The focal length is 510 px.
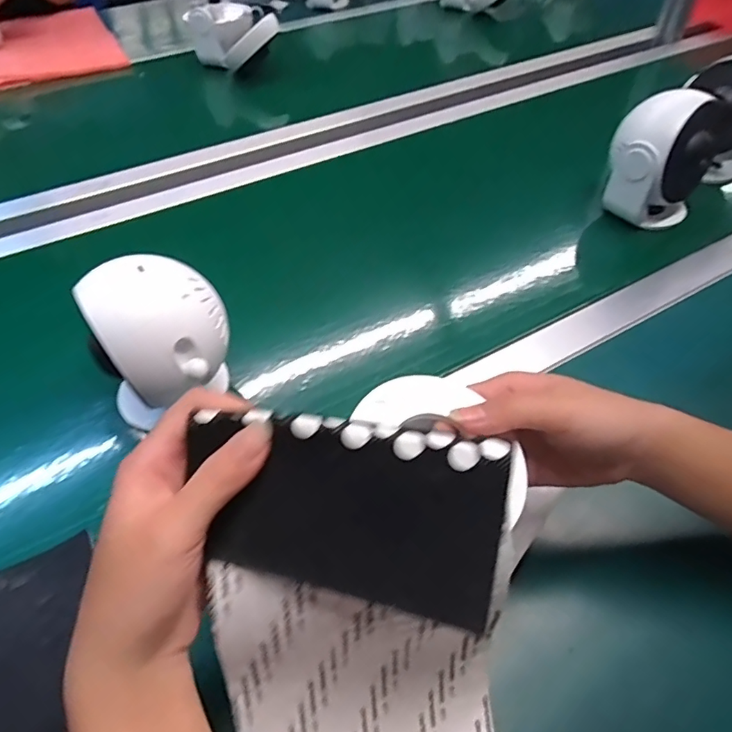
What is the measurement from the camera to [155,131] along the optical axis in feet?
3.44

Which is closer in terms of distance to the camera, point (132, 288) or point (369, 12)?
point (132, 288)

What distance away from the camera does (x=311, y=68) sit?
1270 mm

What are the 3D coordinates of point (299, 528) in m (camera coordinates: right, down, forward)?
(-0.027, 0.067, 0.209)

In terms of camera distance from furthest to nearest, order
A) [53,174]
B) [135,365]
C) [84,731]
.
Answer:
[53,174], [135,365], [84,731]

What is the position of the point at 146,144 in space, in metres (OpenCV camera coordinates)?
(-0.458, -0.464, 1.066)

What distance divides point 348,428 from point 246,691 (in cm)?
14.6

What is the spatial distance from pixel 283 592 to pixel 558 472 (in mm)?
164

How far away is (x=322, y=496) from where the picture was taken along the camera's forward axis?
8.20 inches

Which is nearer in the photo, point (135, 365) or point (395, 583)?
point (395, 583)

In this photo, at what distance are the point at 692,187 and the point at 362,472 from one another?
604 millimetres

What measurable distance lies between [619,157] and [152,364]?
53.6 centimetres

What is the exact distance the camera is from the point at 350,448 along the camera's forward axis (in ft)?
0.68

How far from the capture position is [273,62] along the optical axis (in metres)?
1.30

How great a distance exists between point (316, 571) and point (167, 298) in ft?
0.77

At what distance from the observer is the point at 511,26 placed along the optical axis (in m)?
1.11

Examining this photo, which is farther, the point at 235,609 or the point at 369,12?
the point at 369,12

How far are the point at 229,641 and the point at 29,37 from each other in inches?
48.41

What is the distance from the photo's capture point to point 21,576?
1.134 feet

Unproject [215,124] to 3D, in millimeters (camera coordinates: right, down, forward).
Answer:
(-302, -485, 1024)

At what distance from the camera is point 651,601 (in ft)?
1.16

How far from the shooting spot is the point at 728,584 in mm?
343

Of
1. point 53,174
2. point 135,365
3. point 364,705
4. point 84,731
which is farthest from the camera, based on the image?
point 53,174
